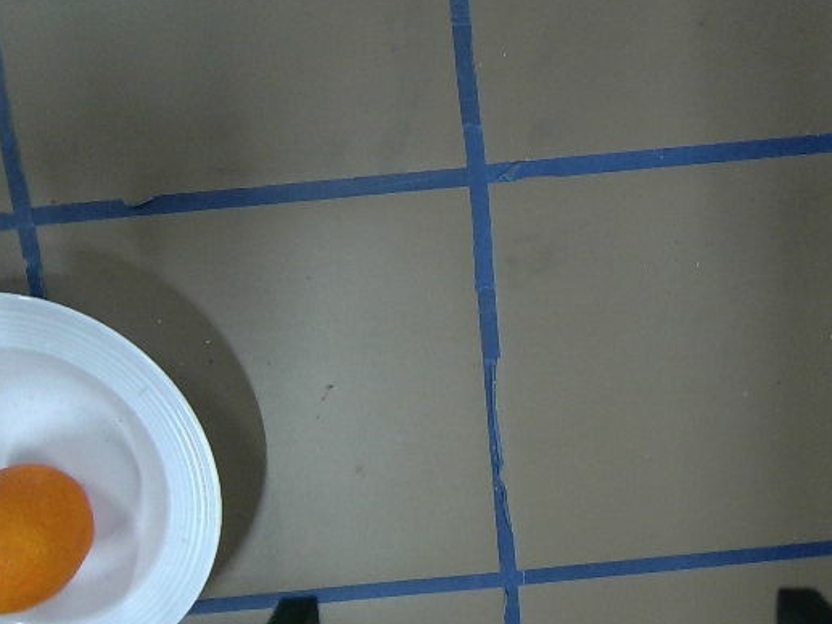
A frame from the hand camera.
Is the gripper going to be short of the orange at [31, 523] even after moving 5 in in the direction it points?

Yes.

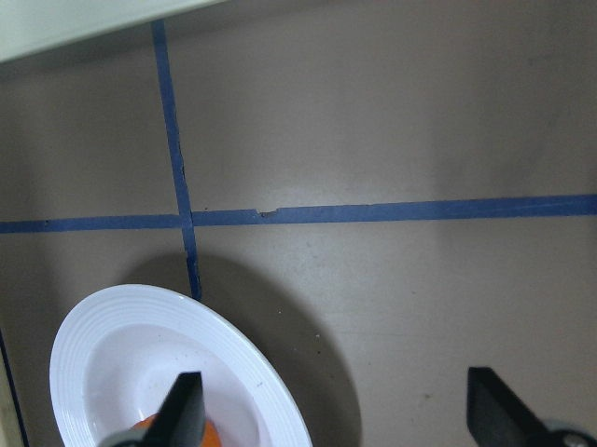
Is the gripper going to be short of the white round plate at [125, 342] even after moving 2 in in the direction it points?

Yes.

